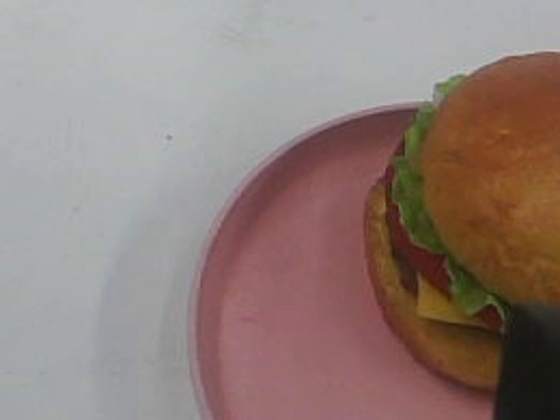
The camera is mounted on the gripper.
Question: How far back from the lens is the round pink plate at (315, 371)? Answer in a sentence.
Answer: Seen from the camera, the round pink plate at (315, 371) lies at a depth of 0.390 metres.

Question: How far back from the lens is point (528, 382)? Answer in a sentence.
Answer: Seen from the camera, point (528, 382) lies at a depth of 0.118 metres.

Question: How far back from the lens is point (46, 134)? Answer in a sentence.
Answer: Seen from the camera, point (46, 134) lies at a depth of 0.456 metres.

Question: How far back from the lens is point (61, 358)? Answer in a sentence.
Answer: Seen from the camera, point (61, 358) lies at a depth of 0.393 metres.

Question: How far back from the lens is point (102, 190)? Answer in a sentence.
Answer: Seen from the camera, point (102, 190) lies at a depth of 0.440 metres.

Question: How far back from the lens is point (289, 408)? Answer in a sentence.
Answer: Seen from the camera, point (289, 408) lies at a depth of 0.381 metres.

